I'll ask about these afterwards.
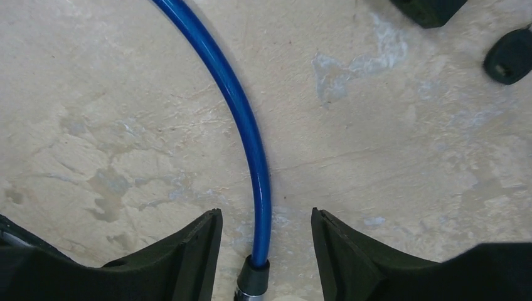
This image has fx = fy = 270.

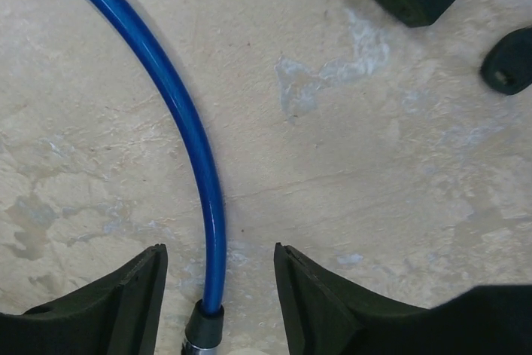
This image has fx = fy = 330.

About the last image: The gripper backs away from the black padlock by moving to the left.
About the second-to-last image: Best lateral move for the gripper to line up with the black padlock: right.
